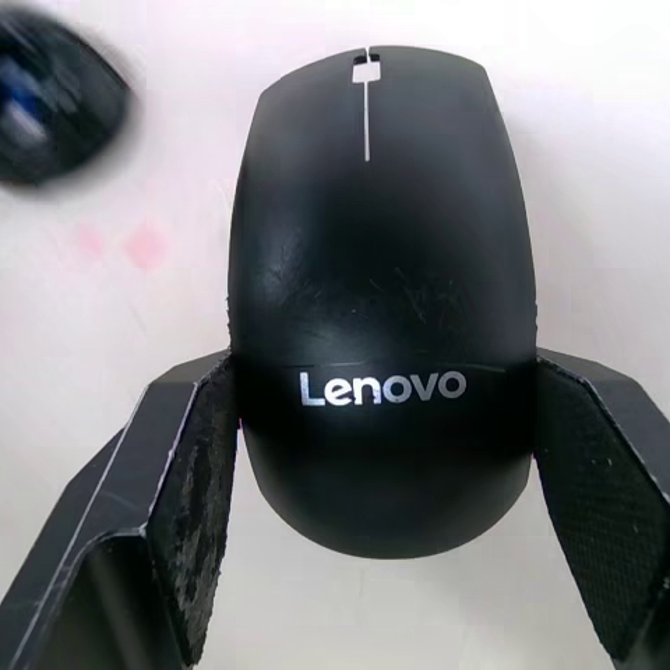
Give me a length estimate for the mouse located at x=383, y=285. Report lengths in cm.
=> 10
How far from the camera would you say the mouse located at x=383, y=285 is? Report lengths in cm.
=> 9
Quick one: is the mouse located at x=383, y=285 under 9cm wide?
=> yes
